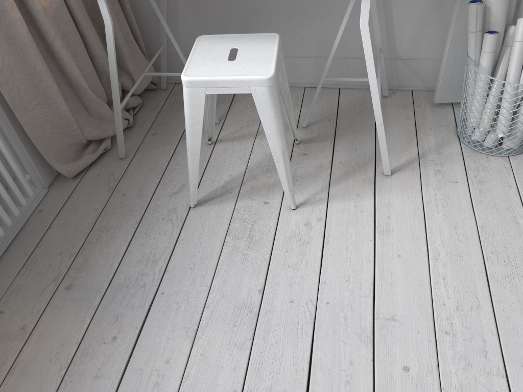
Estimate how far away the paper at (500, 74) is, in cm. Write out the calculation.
Edges: (514, 26), (482, 137)
Real span ≈ 44.7 cm
Apparent span = √((514 − 482)² + (137 − 26)²) = 116 px
Focal length ≈ 450 px
Distance = focal length × real span ÷ apparent span = 450 × 44.7 ÷ 116 = 173.4 cm
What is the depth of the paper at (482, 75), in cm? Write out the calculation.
Edges: (492, 31), (471, 132)
Real span ≈ 39.8 cm
Apparent span = √((492 − 471)² + (132 − 31)²) = 103 px
Distance = focal length × real span ÷ apparent span = 450 × 39.8 ÷ 103 = 173.9 cm
